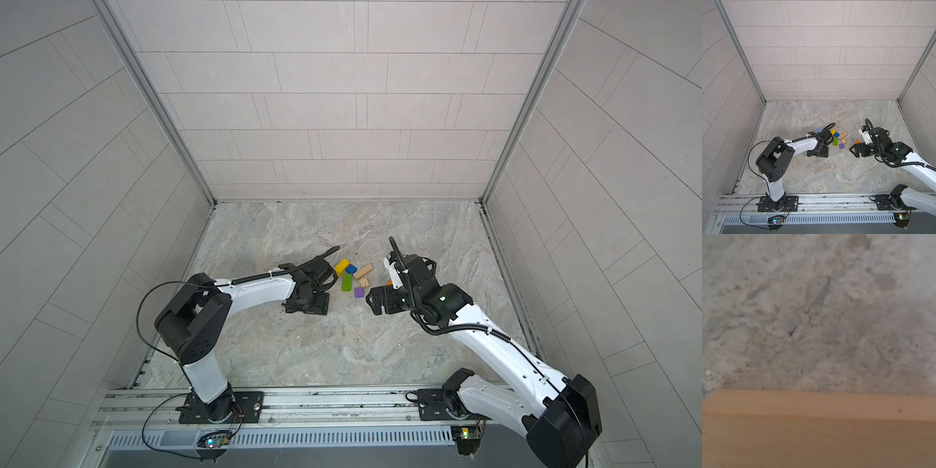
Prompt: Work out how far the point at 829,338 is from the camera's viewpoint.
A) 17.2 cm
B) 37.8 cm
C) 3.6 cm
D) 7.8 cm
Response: D

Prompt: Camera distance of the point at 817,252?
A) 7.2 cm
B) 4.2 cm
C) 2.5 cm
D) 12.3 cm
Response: A

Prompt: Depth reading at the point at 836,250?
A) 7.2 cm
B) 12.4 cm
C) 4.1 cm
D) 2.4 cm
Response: A

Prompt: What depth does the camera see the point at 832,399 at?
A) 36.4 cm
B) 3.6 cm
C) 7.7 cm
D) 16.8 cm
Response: C

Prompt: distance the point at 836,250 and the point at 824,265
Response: 0.5 cm

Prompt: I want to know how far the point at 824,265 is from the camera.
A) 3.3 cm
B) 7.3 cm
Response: B

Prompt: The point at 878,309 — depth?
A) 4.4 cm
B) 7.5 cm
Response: B

